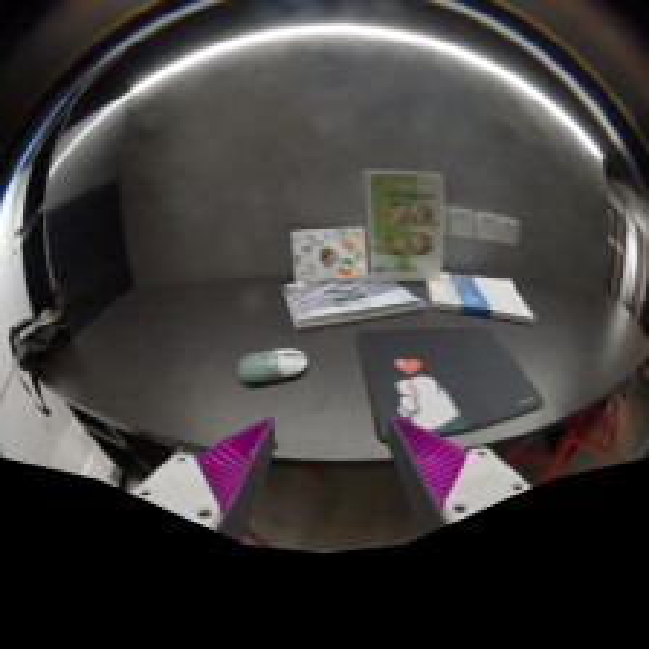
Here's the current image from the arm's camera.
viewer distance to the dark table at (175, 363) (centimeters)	41
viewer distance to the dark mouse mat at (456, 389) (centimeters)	33
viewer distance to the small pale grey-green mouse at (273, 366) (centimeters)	36
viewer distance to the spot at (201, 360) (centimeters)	42
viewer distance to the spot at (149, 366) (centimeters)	40
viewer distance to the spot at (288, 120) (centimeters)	55
